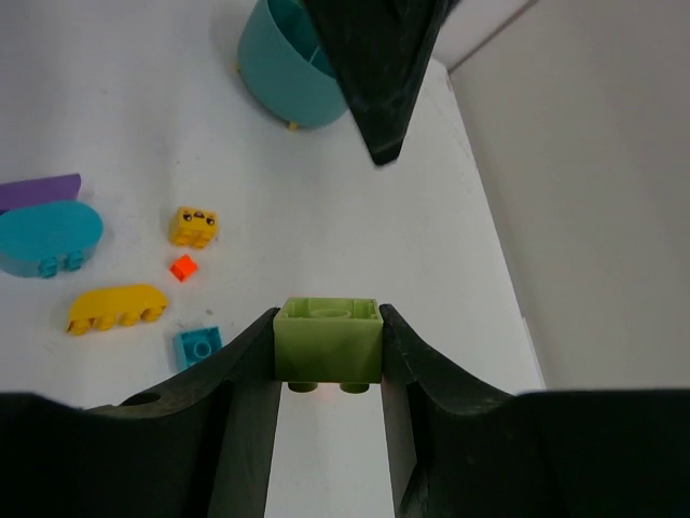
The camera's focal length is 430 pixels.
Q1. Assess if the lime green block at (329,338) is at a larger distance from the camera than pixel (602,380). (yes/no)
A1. no

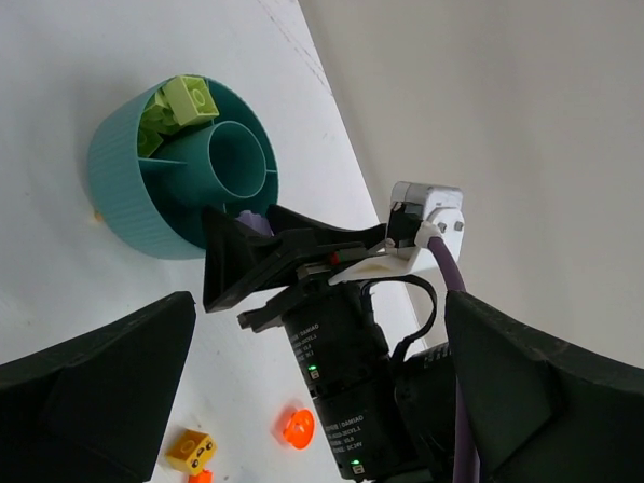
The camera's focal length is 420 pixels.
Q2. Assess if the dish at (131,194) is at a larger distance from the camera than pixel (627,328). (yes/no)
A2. no

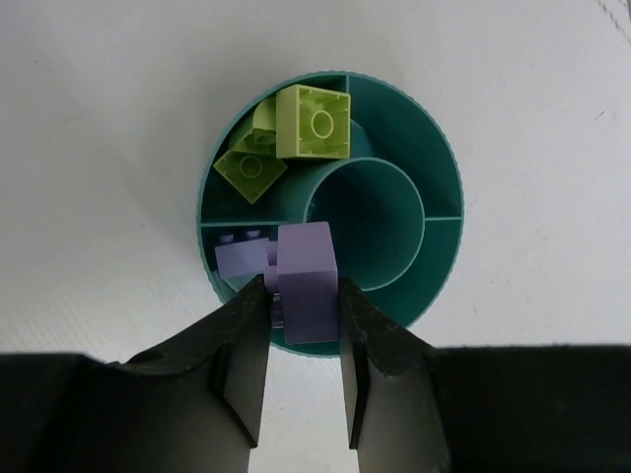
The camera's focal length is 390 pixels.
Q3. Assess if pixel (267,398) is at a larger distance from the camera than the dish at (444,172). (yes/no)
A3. yes

